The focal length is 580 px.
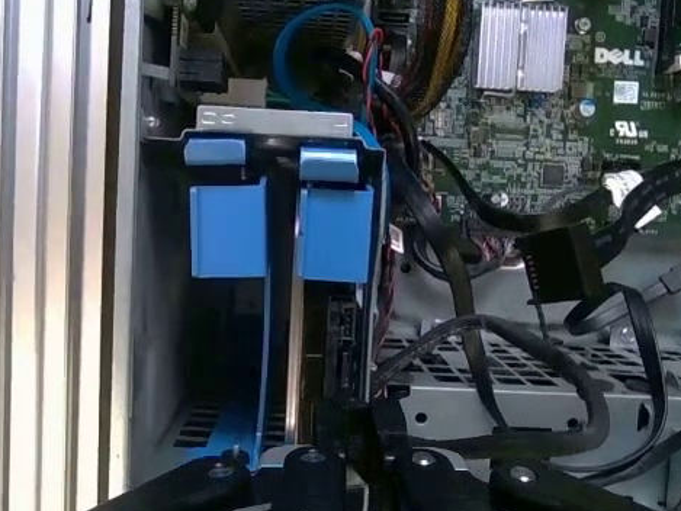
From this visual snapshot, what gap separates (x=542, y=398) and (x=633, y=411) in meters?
0.037

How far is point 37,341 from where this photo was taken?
31.7cm

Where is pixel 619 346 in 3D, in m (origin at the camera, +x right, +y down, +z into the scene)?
(0.153, 0.050, 0.324)

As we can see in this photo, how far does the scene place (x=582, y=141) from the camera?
11.94 inches

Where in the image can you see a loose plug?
[555, 269]

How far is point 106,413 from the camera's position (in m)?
0.154

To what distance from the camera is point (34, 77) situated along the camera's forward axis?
12.04 inches

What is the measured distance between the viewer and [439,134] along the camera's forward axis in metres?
0.298

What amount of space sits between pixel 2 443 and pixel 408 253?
0.842 feet

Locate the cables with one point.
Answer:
(553, 354)

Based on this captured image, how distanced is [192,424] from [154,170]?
0.378 feet

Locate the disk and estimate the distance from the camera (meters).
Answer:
(336, 230), 0.163 meters

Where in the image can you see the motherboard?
(571, 108)

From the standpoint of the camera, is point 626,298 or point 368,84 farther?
point 626,298

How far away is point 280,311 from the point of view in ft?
0.613

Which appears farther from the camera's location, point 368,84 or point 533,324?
point 533,324

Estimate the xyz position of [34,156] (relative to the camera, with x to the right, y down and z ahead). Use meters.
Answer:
(-0.171, -0.056, 0.309)

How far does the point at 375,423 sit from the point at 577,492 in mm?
52

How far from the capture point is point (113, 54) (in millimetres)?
144

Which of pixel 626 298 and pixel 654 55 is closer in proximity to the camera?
pixel 626 298

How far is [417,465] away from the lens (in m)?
0.111
